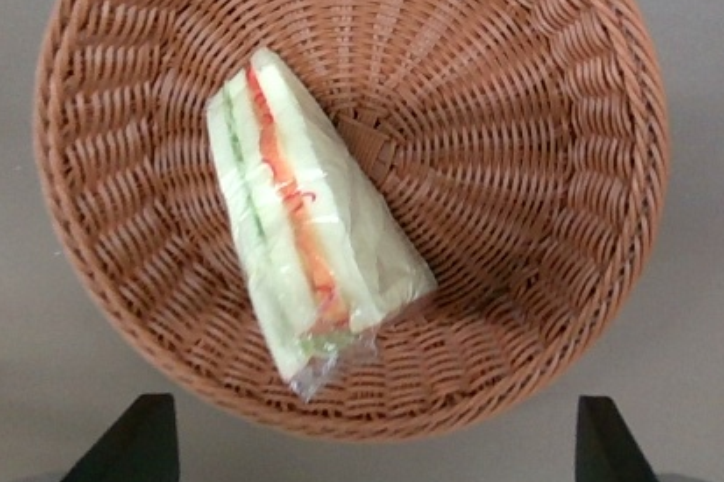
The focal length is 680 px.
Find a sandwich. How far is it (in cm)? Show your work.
Location: (312, 225)
Opposite edges: (238, 255), (363, 172)
Size in the image = √((363 - 238)² + (255 - 172)²) = 150 px
True size ≈ 6.6 cm
Depth = focal length · true size / size in the image = 680 · 6.6 / 150 = 29.9 cm
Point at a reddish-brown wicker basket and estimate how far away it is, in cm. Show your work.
Location: (535, 109)
Opposite edges: (35, 129), (667, 129)
Size in the image = 667 - 35 = 632 px
True size ≈ 28.8 cm
Depth = focal length · true size / size in the image = 680 · 28.8 / 632 = 31.0 cm
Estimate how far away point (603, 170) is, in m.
0.33
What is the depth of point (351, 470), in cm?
42.3
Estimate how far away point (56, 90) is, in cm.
30.6
